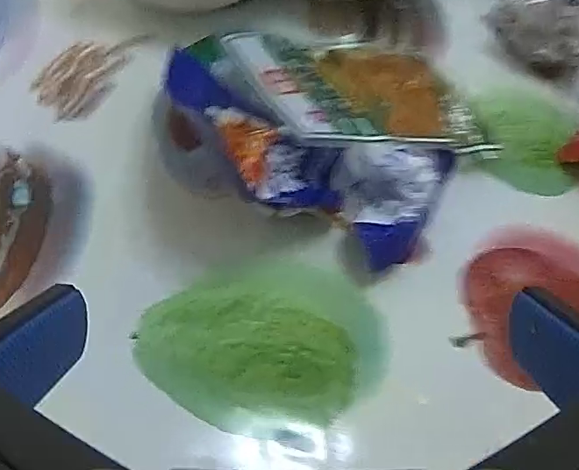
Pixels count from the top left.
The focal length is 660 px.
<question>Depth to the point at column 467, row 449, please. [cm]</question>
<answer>Around 27.2cm.</answer>
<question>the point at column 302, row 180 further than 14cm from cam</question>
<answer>Yes.</answer>
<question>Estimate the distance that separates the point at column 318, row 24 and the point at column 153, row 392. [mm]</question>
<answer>Around 268mm.</answer>
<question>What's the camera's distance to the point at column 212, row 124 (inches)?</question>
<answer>Around 11.3in.</answer>
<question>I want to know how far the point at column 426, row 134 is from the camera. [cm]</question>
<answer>Around 33.9cm.</answer>
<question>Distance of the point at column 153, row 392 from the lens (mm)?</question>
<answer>Around 259mm.</answer>
